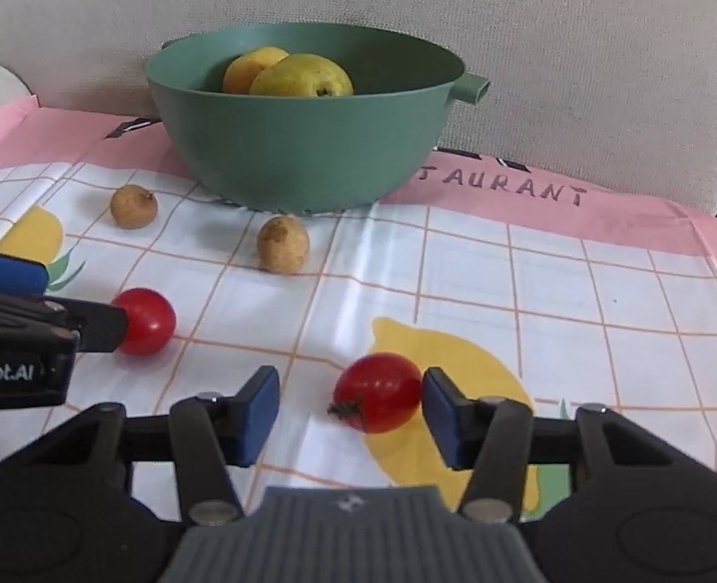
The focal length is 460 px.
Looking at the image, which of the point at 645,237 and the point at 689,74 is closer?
the point at 645,237

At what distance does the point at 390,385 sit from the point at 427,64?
23.7 centimetres

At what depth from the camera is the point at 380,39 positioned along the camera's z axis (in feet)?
1.035

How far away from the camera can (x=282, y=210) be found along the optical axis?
0.246m

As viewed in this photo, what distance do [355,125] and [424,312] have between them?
90 mm

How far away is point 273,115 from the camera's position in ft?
0.623

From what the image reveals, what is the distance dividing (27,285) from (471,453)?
0.589 feet

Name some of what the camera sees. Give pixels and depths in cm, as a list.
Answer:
- cloth [608,320]: 21.5 cm
- bowl [295,153]: 20.7 cm

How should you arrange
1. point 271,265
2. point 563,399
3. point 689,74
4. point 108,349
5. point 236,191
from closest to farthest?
point 108,349, point 563,399, point 271,265, point 236,191, point 689,74

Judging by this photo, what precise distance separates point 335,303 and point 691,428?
0.584ft

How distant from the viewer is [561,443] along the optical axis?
81 millimetres

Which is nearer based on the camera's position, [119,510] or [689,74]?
[119,510]

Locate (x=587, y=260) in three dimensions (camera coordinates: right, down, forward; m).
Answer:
(0.132, -0.017, 0.247)

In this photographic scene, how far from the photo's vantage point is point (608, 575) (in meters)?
0.041

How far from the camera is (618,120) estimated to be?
32.0 cm

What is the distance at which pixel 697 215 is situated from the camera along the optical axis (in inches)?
11.39

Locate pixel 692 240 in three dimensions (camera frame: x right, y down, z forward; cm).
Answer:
(23.3, -3.2, 26.4)

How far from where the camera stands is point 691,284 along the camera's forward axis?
0.234 meters
